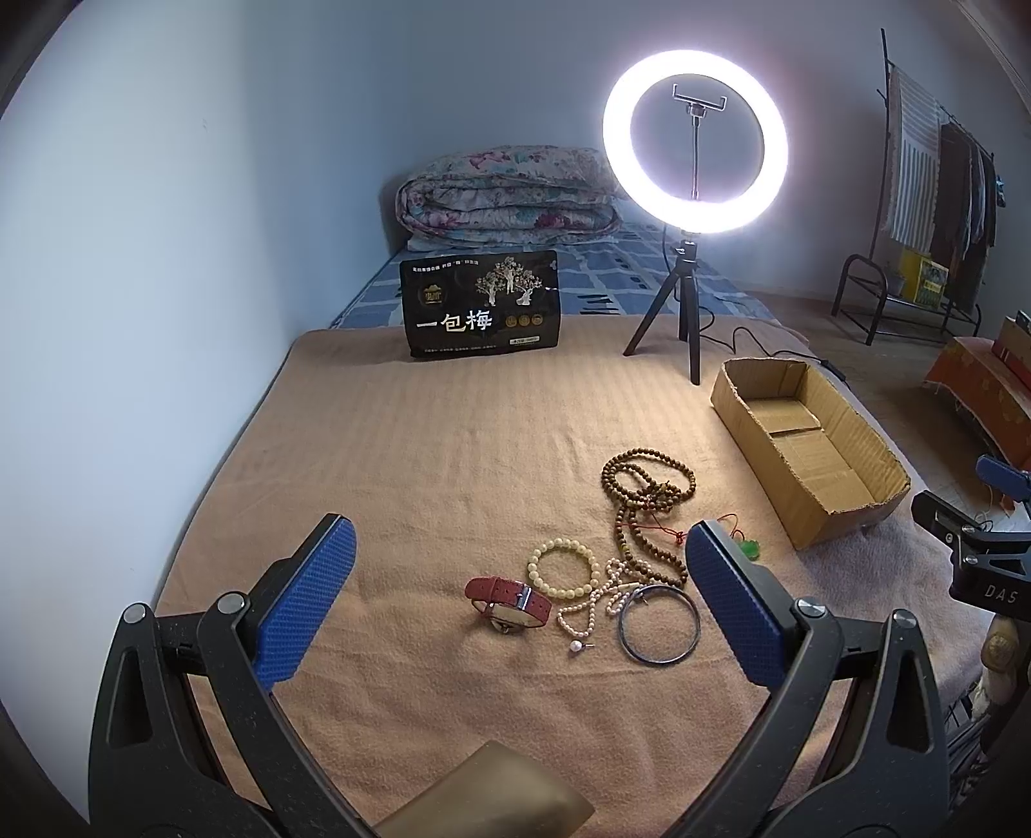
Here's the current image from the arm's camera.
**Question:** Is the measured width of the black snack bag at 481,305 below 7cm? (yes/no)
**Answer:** No.

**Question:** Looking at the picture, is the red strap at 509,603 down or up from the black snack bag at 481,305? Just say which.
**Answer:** down

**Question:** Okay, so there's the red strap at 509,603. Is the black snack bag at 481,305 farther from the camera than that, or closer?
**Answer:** farther

